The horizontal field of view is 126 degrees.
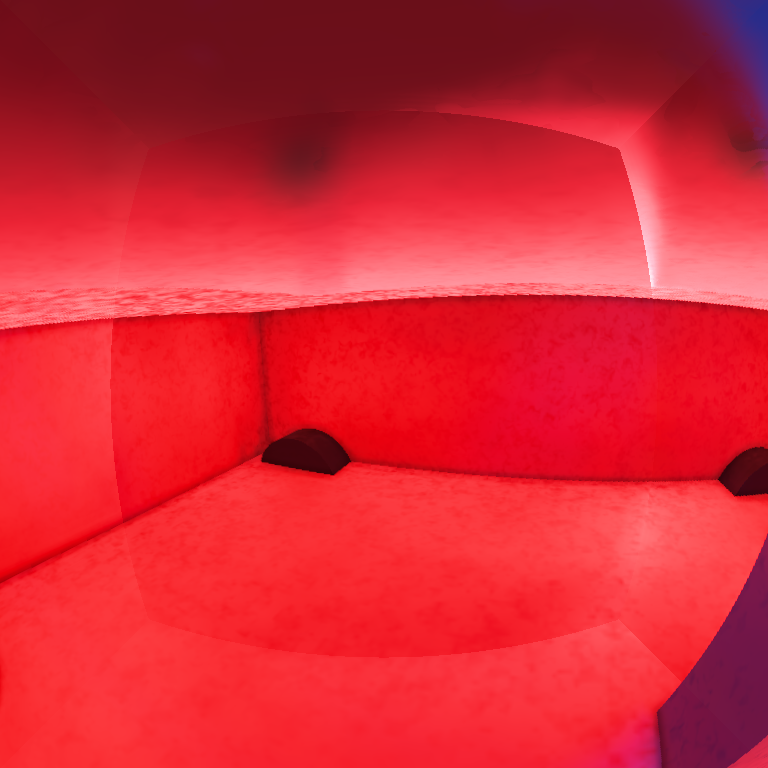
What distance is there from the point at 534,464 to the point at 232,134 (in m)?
1.260

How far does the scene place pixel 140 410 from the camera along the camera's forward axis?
0.949 meters

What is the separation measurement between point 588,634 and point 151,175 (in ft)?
2.755

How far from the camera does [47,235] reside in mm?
158

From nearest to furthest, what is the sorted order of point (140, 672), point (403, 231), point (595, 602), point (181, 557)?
point (403, 231) → point (140, 672) → point (595, 602) → point (181, 557)

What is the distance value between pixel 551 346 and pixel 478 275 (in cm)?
56.4

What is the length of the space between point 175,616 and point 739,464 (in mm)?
1774

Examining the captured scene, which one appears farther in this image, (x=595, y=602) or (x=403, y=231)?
(x=595, y=602)

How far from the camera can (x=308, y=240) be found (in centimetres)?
33.9

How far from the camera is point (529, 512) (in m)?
0.937

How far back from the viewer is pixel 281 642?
508 mm

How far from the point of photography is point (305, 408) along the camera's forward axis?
4.841 feet

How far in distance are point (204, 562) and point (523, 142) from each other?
98.6 centimetres

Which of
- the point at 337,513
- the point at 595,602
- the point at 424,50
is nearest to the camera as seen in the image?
the point at 424,50

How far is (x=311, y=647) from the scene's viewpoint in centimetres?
50.2

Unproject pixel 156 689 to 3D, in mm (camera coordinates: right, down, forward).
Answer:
(-389, 522, 336)

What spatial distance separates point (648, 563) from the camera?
594 mm

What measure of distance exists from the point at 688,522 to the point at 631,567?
324 millimetres

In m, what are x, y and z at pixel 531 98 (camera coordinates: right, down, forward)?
(0.060, -0.116, 0.099)

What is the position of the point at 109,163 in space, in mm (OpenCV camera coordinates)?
(-136, -110, 110)

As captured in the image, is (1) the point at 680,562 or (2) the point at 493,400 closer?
(1) the point at 680,562

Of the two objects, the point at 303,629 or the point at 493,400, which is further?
the point at 493,400

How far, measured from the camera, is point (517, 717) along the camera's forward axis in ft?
1.058
